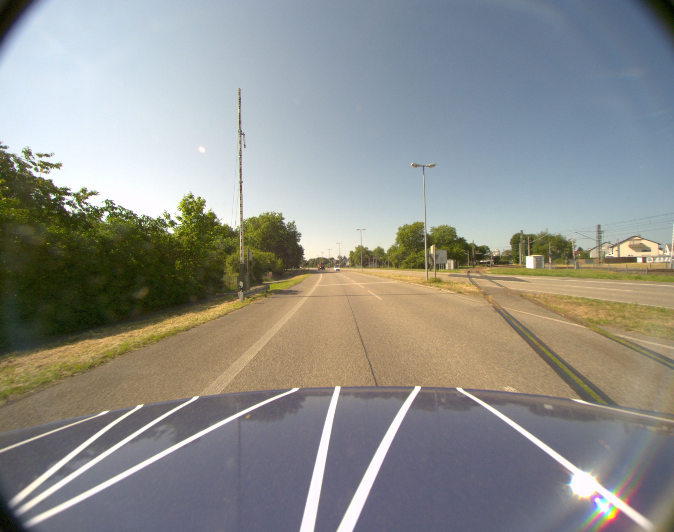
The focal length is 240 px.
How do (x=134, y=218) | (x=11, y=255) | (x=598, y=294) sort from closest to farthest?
(x=11, y=255)
(x=598, y=294)
(x=134, y=218)

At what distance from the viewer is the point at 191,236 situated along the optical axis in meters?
17.1

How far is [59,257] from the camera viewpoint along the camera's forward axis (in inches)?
333

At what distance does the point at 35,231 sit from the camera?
7.59 metres

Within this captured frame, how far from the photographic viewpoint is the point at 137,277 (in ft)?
37.7

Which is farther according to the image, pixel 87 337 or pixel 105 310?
pixel 105 310

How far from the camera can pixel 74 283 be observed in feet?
28.8

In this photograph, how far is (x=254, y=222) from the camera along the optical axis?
6067cm

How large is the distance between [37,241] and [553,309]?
1769 centimetres

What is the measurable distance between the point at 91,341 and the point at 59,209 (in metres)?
9.05

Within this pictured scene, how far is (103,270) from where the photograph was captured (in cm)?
980

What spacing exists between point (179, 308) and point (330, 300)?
8.60m

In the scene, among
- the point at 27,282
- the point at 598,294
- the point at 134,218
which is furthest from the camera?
the point at 134,218

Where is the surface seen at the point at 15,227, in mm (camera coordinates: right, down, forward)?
(-9897, -1259, 7247)

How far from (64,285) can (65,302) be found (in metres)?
1.21

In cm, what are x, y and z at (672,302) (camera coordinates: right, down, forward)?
(1278, 129, 904)

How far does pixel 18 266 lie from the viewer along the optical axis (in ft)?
24.9

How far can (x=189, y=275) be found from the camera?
16.7 m

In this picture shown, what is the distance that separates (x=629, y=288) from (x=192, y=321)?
2259 centimetres

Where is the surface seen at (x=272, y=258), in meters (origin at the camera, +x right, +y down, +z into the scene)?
(-13.31, -2.14, 48.15)

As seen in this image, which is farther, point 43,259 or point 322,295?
point 322,295

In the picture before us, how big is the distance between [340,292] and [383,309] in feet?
21.4
